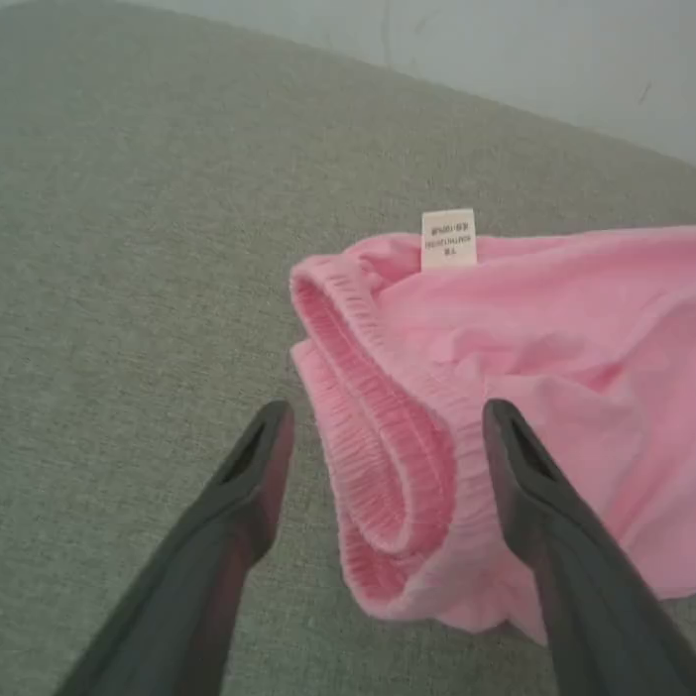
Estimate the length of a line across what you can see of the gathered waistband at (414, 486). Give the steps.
True size ≈ 9.0 cm
Endpoints: (368, 294), (444, 609)
Size in pixels = sqrt((444 - 368)^2 + (609 - 294)^2) = 324 px
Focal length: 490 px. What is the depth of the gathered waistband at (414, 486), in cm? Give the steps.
Depth = focal length * true size / size in pixels = 490 * 9.0 / 324 = 13.6 cm
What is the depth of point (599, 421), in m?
0.16
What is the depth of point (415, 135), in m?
0.31
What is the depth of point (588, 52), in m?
0.46
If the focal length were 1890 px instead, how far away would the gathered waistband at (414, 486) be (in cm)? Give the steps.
Depth = focal length * true size / size in pixels = 1890 * 9.0 / 324 = 52.5 cm
